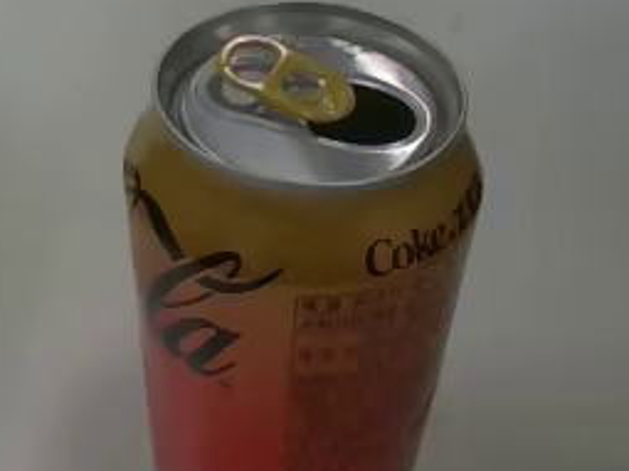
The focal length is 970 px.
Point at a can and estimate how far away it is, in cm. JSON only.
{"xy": [299, 233], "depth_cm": 15.5}
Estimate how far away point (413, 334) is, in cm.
17.9
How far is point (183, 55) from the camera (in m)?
0.174
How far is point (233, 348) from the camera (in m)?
0.172
